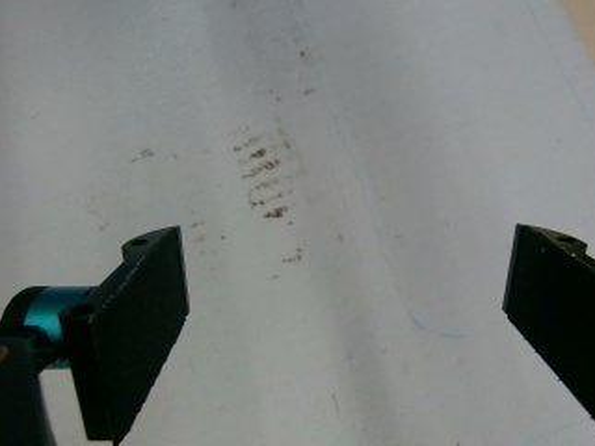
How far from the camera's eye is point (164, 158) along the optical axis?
0.951 feet

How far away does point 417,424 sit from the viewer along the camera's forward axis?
0.25 metres

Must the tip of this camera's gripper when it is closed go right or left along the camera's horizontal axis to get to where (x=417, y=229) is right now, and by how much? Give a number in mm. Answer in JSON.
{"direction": "right", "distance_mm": 72}

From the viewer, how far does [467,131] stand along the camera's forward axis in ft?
0.96

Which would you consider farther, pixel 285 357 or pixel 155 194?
pixel 155 194

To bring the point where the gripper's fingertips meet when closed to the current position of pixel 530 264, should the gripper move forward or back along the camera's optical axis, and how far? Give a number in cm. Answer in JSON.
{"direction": "back", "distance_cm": 2.1}

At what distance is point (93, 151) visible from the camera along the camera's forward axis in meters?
0.29

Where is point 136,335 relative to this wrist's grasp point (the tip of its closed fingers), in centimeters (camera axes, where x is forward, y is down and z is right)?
(-3.7, 1.5, -4.0)

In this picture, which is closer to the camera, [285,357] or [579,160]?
[285,357]

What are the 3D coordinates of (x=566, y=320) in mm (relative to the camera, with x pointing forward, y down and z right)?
(80, 20, 54)

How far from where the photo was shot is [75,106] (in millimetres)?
300

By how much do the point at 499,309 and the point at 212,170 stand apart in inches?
8.55

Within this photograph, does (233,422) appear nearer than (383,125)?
Yes

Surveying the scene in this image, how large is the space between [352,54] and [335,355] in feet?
0.72

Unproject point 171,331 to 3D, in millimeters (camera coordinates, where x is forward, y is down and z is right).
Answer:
(92, 25, -28)

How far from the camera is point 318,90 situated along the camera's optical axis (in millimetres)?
300

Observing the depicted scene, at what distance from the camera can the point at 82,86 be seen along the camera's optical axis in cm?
30.3

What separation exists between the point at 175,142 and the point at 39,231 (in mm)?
111

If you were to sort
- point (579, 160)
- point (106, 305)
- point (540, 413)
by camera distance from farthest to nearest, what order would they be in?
point (579, 160)
point (540, 413)
point (106, 305)

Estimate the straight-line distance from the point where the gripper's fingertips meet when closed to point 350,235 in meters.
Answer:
0.17

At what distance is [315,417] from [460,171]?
19.3cm

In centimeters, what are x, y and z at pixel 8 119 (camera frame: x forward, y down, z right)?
(29.8, -7.6, -21.3)

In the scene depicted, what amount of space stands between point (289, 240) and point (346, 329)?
0.07 m

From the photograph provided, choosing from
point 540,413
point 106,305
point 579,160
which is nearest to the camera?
point 106,305

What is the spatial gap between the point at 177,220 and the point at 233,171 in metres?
0.05

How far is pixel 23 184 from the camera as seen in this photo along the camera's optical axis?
0.29 metres

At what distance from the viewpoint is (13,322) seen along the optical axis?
0.07 metres
